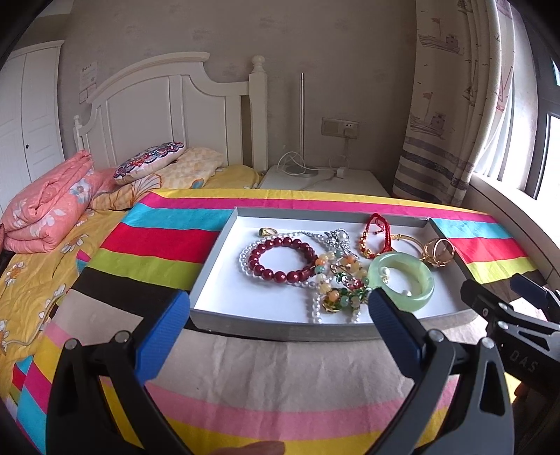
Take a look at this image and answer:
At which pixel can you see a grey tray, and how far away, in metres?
(280,329), 0.151 metres

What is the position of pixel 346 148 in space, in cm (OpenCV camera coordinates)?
(33.4, -40.7, 97.9)

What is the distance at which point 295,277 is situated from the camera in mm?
199

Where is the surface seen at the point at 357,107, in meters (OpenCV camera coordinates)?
(0.375, -0.587, 0.859)

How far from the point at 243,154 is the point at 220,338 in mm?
1003

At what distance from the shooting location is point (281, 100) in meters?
0.894

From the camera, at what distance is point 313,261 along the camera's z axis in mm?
228

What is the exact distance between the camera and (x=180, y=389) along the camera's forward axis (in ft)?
0.391

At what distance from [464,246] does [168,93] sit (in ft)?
4.324

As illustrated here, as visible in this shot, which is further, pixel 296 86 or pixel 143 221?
pixel 296 86

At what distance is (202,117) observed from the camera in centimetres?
93.7

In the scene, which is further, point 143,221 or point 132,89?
point 132,89

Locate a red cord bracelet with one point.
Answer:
(375, 233)

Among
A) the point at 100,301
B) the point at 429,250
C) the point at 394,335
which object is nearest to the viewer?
the point at 394,335

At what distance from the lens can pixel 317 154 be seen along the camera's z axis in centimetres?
101.5

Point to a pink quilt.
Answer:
(45, 207)

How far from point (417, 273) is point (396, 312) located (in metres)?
0.162

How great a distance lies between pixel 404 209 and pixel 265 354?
35.4cm

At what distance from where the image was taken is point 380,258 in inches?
8.50

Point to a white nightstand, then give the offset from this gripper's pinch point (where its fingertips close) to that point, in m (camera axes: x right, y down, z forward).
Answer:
(326, 180), offset (0.194, -0.240, 0.732)

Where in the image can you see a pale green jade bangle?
(403, 280)

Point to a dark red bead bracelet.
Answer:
(280, 259)

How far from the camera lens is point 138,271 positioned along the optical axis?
22.6 cm
